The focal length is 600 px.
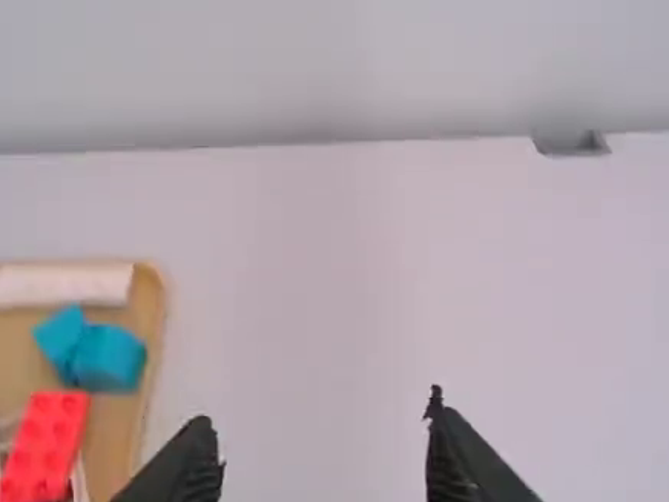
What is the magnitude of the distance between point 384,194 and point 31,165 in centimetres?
31.3

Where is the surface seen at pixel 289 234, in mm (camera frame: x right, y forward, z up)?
(-35, 465, 13)

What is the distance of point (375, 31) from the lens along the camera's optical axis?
49.5 cm

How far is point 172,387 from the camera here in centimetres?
37.1

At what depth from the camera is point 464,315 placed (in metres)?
0.413

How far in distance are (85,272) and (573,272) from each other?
13.72 inches

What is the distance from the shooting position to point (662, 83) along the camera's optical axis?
0.549 metres

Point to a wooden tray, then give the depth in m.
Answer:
(151, 320), 0.401 m

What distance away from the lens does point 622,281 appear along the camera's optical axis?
43.5cm

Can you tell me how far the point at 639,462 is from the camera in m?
0.344

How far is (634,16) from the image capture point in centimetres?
49.9

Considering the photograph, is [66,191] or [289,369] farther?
[66,191]

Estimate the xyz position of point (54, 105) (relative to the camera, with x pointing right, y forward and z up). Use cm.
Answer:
(-25.1, 52.5, 13.1)

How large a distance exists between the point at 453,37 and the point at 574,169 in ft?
0.510

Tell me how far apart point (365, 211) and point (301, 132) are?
126mm

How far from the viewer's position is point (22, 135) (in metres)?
0.545

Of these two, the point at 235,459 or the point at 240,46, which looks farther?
the point at 240,46

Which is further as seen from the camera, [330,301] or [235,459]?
[330,301]
